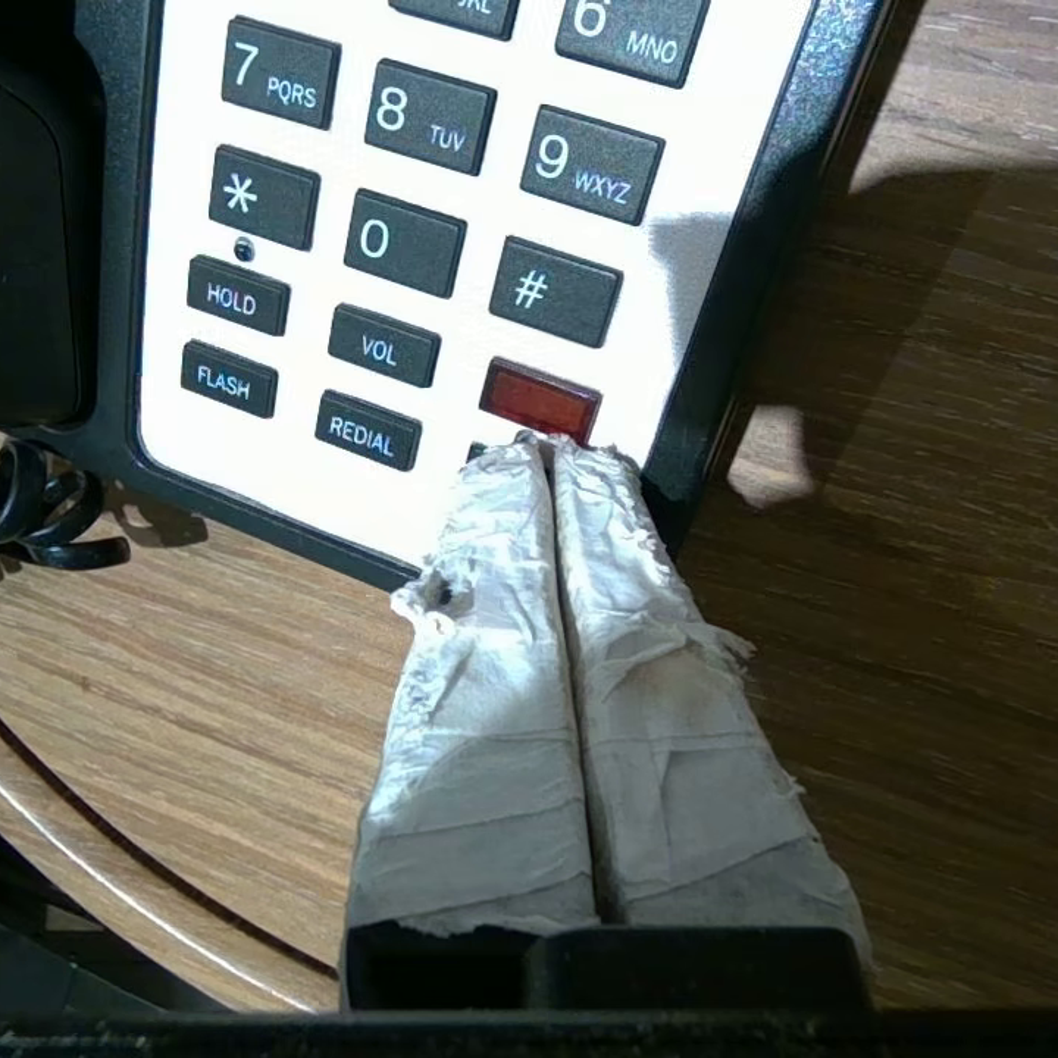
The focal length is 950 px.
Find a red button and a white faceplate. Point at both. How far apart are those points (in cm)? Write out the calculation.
Red button: pixel (540, 401), depth ≈ 12.5 cm
White faceplate: pixel (470, 206), depth ≈ 11.7 cm
Difference in the image plane ≈ 2.5 cm
Depth difference = 12.5 − 11.7 = 0.8 cm
Distance = √(difference in the image plane² + depth difference²) = √(2.5² + 0.8²) = 2.6 cm
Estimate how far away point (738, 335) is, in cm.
11.5
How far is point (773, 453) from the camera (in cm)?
13.7
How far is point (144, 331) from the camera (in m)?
0.136
